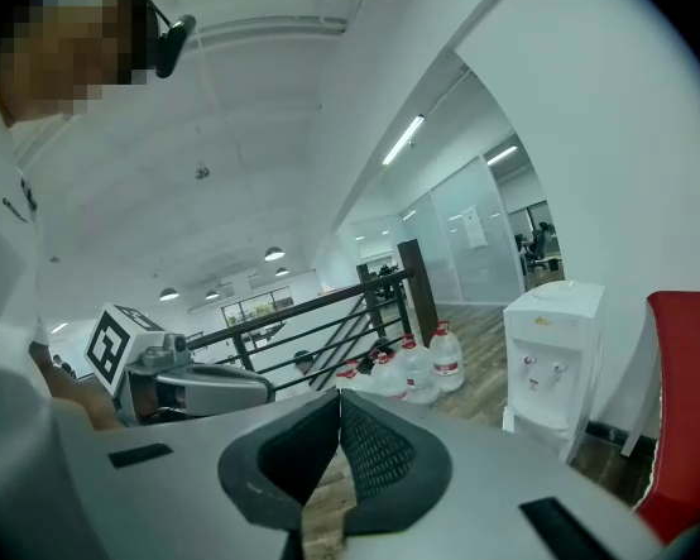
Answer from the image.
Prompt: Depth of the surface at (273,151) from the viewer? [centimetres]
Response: Approximately 272.8 centimetres.

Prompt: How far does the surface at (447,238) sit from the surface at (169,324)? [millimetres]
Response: Around 7169 millimetres, point to point.

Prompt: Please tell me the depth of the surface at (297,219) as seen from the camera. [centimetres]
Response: Depth: 507.9 centimetres.

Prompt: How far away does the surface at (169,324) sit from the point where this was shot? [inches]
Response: Around 152.8 inches.

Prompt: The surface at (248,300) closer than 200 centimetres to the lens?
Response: nope

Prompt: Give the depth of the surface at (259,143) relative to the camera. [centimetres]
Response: The surface at (259,143) sits about 245.7 centimetres away.

